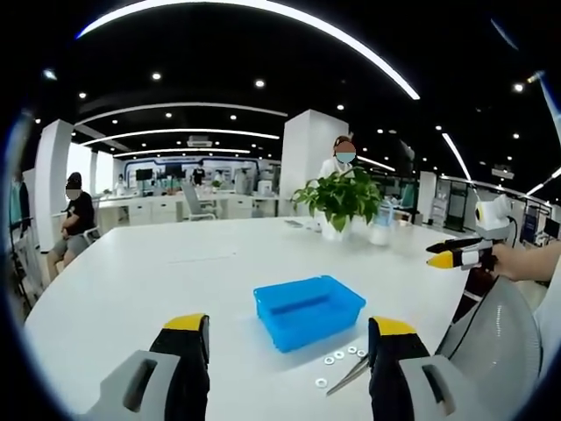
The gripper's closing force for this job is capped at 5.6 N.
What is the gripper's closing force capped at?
5.6 N
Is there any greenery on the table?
Yes, a leafy plant.
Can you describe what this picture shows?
A wide-angle view of an open office with a white table holding a blue tray, some small white rings, a thin metal tool and a leafy green plant, with gripper jaws in the foreground and people around.
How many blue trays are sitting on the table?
Just one.
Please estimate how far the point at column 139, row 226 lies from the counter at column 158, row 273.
About 25.9 in
